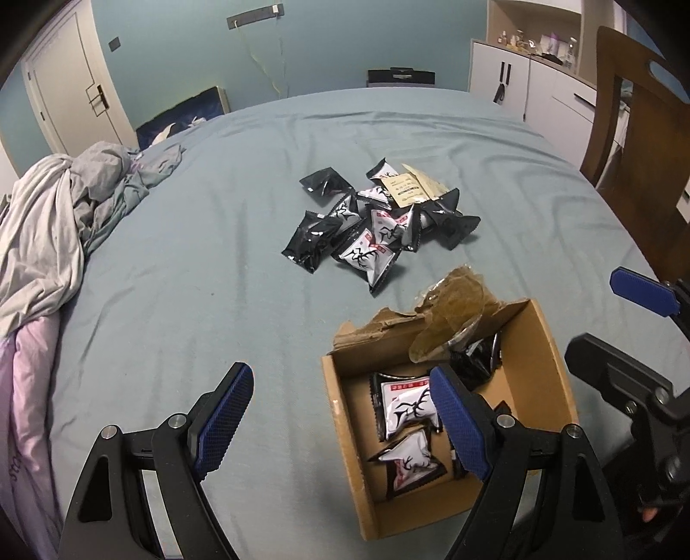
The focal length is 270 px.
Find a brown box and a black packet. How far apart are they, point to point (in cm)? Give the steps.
Brown box: at (530, 380), depth: about 18.2 cm
Black packet: at (307, 246), depth: about 29.3 cm
Difference in the image plane: about 24.0 cm
Depth difference = 29.3 - 18.2 = 11.1 cm
Total distance = sqrt(difference in the image plane^2 + depth difference^2) = sqrt(24.0^2 + 11.1^2) = 26.4 cm
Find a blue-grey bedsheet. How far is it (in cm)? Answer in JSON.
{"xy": [190, 288], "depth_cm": 30.0}
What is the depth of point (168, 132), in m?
1.044
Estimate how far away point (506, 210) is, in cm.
33.4
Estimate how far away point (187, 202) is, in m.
0.408
